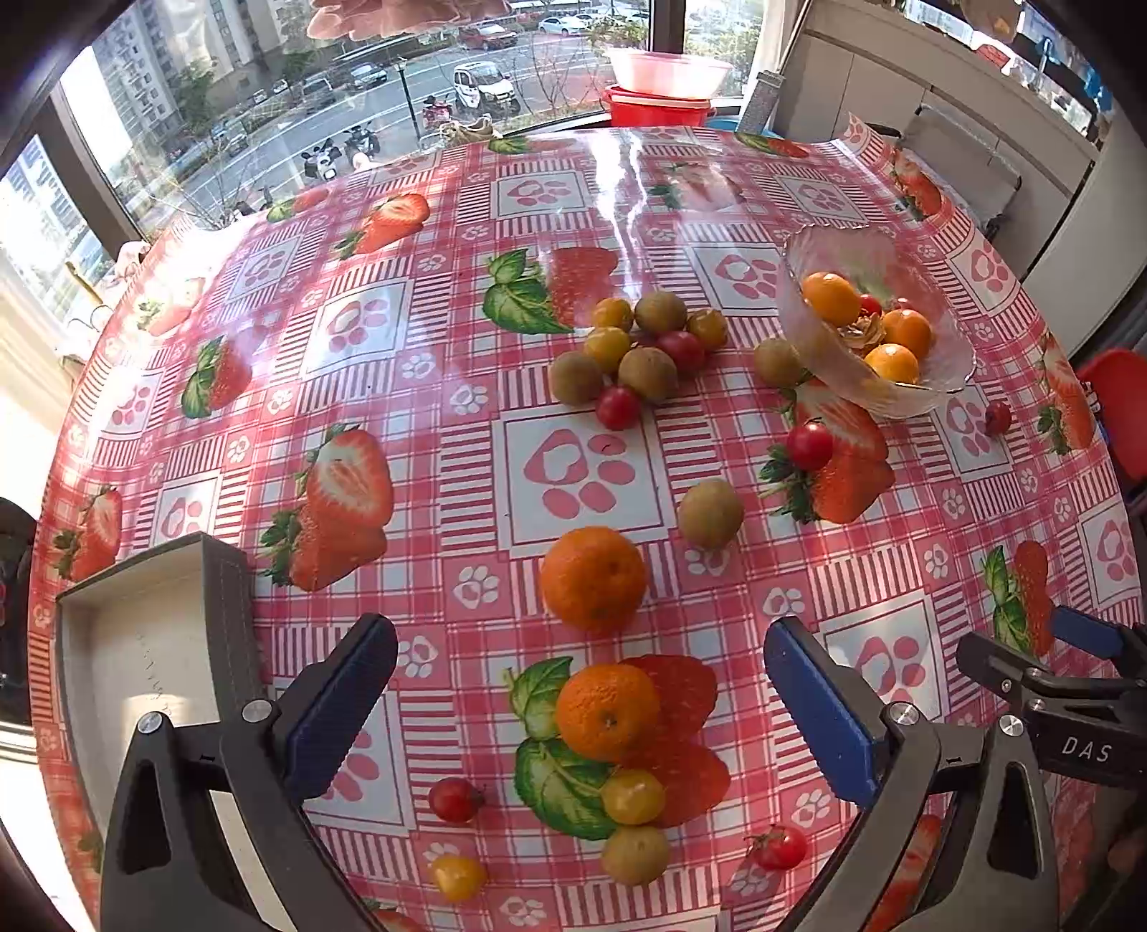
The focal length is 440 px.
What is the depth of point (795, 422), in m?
0.204
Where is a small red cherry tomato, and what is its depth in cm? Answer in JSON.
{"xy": [619, 406], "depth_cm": 19.2}
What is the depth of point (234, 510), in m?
0.198
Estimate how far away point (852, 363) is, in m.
0.166
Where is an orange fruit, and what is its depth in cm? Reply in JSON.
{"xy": [607, 710], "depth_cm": 13.2}
